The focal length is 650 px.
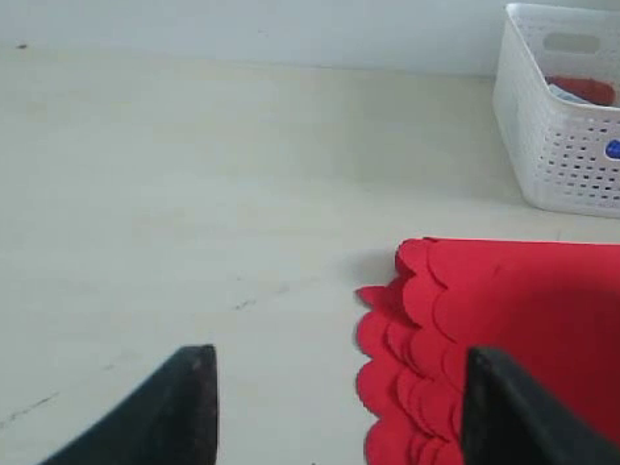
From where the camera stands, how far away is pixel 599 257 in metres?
0.417

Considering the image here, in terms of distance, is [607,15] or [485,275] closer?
[485,275]

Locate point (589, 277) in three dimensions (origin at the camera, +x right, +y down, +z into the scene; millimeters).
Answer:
(176, 28, 404)

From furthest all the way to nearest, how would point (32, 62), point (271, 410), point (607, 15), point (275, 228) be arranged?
1. point (32, 62)
2. point (607, 15)
3. point (275, 228)
4. point (271, 410)

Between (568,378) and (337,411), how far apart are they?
4.95 inches

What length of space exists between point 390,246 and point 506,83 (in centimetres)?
22.1

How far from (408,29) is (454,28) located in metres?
0.046

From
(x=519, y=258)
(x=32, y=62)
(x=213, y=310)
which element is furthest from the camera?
(x=32, y=62)

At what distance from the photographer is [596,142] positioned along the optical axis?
43.2cm

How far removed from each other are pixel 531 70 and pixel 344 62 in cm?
23.3

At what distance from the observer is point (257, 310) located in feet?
1.243

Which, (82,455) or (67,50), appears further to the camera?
(67,50)

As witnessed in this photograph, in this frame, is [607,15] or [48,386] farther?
[607,15]

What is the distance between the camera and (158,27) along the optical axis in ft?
2.116

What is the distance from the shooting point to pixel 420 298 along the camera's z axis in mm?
381

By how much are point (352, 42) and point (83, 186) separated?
1.027 ft

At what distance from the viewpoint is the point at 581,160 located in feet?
1.451

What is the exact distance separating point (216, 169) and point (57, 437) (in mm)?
243

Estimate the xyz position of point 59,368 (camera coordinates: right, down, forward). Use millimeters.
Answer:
(-127, 69, 340)

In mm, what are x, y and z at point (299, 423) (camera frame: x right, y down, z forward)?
(-5, 93, 319)

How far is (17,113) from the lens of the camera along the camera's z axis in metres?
0.549

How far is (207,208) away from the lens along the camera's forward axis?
1.498ft

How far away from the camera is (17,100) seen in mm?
568
